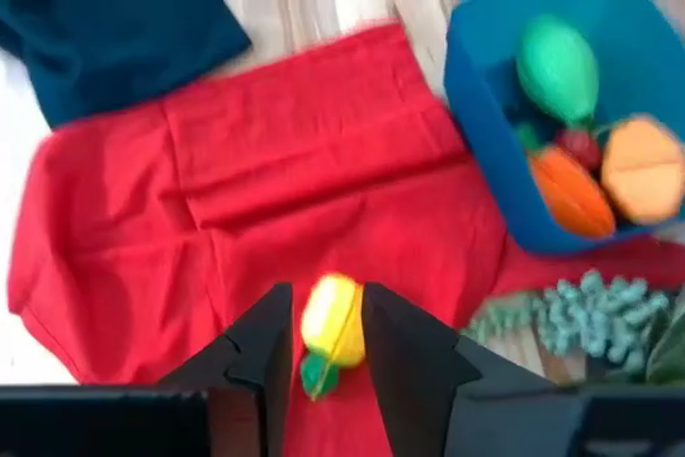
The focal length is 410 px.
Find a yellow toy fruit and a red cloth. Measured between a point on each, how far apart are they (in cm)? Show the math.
Yellow toy fruit: at (332, 315), depth ≈ 25.6 cm
Red cloth: at (284, 175), depth ≈ 32.8 cm
Gap across the image ≈ 10.2 cm
Depth gap = 32.8 - 25.6 = 7.2 cm
Straight-line distance = √(gap across the image² + depth gap²) = √(10.2² + 7.2²) = 12.5 cm
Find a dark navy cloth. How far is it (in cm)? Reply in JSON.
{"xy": [109, 51], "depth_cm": 38.0}
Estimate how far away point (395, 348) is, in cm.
8.1
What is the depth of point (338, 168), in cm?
32.3
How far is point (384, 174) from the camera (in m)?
0.316
